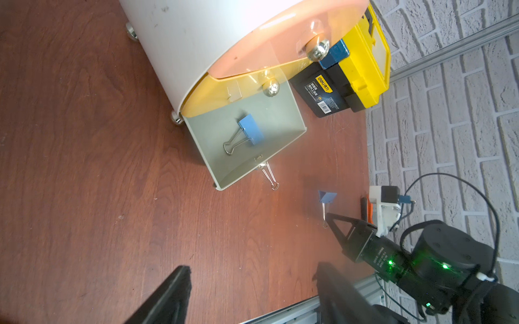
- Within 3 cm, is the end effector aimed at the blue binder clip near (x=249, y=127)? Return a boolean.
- True
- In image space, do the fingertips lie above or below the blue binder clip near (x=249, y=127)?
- Below
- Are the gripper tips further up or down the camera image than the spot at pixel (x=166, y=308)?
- Up
